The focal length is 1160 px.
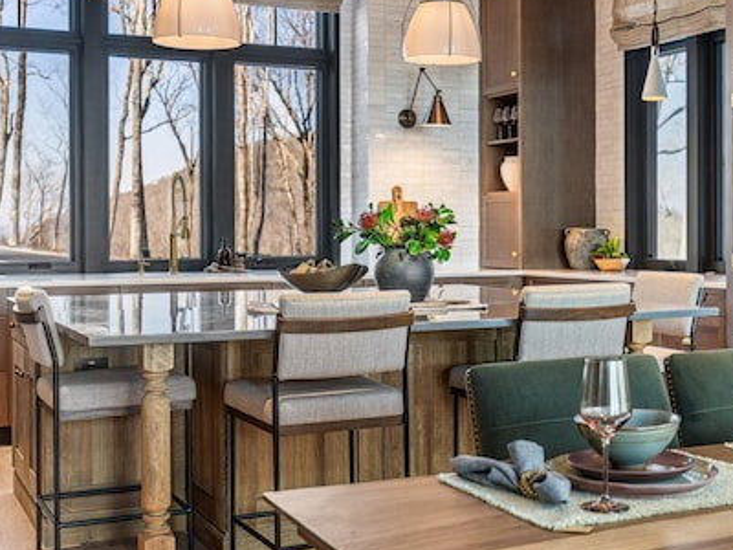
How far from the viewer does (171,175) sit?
296 inches

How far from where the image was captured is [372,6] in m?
7.55

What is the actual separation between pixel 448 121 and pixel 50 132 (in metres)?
2.48

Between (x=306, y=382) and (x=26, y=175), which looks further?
(x=26, y=175)

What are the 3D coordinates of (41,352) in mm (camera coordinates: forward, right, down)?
(3943, -1080, 260)

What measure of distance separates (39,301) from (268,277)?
128 inches

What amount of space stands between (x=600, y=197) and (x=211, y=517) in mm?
4314

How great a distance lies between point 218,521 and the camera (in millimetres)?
4038

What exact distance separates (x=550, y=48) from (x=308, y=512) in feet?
20.3

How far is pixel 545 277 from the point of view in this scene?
277 inches

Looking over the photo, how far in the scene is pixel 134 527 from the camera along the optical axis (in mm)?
4374

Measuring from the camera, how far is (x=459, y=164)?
7.89m

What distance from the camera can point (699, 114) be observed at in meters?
6.88

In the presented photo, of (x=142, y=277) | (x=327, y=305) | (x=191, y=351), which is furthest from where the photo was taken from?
(x=142, y=277)

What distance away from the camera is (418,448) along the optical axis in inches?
169

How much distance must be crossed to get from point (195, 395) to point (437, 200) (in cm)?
412

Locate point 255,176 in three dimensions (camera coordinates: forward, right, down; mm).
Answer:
(7703, -723, -641)

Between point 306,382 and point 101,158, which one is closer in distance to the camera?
point 306,382

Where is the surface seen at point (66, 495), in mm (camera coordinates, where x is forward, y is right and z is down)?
(4040, -1024, 757)

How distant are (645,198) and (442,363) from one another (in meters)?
3.52

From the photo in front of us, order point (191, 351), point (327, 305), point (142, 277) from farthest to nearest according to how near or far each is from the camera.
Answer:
1. point (142, 277)
2. point (191, 351)
3. point (327, 305)

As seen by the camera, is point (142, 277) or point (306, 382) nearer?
point (306, 382)

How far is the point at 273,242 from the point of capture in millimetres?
7763
